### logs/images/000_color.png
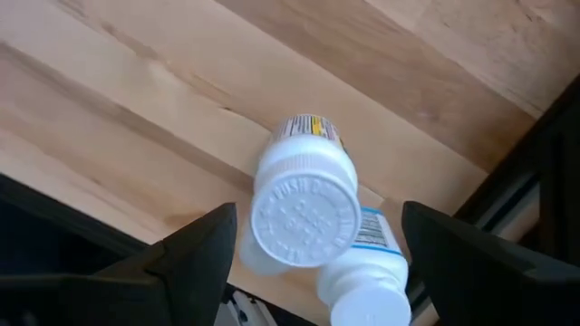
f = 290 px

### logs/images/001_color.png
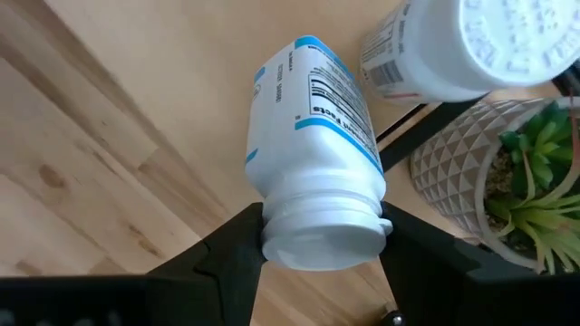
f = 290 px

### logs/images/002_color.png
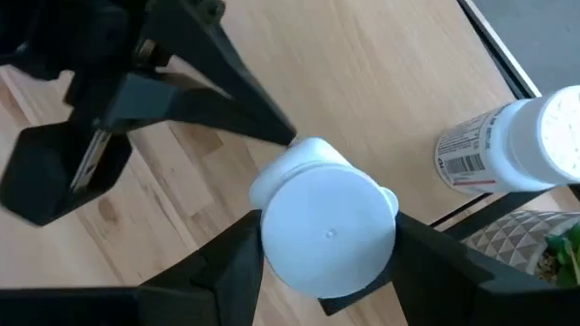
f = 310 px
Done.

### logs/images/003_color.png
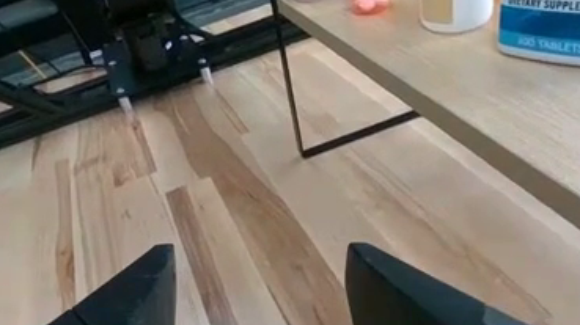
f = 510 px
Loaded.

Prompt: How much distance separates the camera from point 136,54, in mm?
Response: 630 mm.

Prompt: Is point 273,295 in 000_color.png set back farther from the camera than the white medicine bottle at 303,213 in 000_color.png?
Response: Yes.

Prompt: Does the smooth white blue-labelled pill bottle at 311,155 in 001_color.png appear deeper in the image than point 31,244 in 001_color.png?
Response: No.

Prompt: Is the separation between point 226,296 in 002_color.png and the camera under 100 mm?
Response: Yes.

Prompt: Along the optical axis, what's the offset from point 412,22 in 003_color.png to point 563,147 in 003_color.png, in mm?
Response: -108 mm.

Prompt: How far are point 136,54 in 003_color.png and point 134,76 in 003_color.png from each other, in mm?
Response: 29 mm.

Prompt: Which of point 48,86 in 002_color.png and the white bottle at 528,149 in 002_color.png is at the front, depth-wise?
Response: The white bottle at 528,149 in 002_color.png.

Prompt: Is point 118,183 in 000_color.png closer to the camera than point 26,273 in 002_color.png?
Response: Yes.

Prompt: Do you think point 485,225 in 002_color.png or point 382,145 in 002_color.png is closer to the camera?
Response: Point 485,225 in 002_color.png.

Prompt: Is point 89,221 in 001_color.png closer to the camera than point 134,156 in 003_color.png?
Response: Yes.

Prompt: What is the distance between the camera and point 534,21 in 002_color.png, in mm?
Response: 388 mm.

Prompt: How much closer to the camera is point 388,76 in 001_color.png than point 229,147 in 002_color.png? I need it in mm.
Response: 230 mm.

